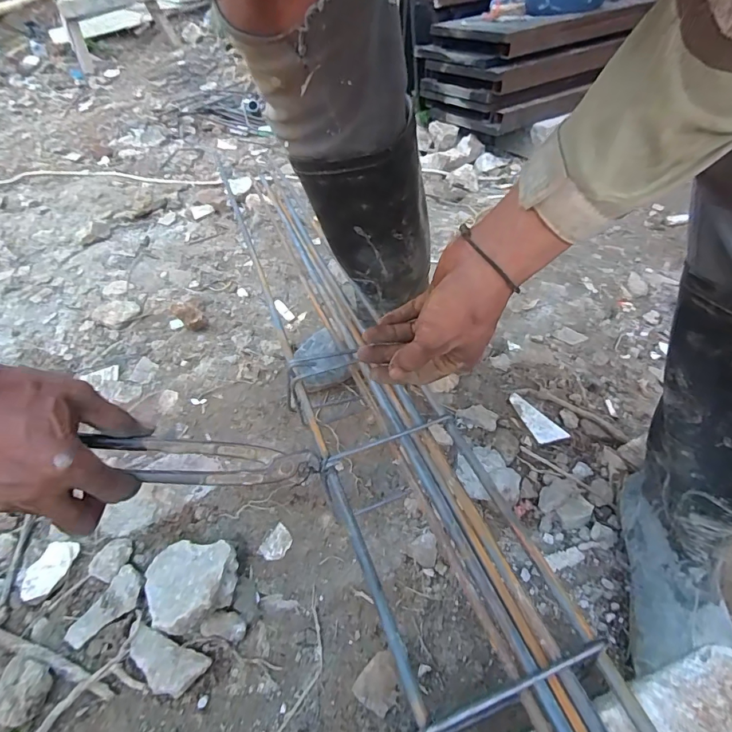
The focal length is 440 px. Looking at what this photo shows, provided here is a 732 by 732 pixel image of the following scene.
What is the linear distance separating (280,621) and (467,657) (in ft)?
0.699

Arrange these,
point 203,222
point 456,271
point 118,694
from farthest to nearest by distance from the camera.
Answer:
point 203,222 > point 118,694 > point 456,271

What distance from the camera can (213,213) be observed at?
1057mm

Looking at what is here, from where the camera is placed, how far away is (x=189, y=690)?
464mm

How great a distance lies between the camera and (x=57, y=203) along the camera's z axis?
116.8 cm

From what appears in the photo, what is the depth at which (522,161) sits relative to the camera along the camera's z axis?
132.8 centimetres

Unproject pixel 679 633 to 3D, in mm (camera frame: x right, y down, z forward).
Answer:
(304, 259, 424)

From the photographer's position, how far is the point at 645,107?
22.4cm

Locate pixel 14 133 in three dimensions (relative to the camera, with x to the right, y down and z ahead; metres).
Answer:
(-1.280, -0.845, 1.587)

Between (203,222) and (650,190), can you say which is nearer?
(650,190)

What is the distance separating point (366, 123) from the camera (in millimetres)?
419

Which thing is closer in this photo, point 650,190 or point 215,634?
point 650,190

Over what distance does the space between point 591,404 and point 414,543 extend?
0.351 metres

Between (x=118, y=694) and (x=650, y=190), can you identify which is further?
(x=118, y=694)

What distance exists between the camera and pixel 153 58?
6.978 feet

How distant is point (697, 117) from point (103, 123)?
6.246 feet

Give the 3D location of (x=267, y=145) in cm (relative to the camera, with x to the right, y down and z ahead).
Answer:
(-30.7, -68.7, 136.2)

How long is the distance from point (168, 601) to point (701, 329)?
0.581 metres

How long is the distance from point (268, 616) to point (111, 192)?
118.4 centimetres

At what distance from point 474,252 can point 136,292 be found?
77.2 cm

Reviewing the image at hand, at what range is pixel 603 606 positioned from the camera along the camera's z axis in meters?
0.495

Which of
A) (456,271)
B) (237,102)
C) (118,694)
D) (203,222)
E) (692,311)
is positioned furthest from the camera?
(237,102)

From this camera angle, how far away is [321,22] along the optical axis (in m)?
0.340
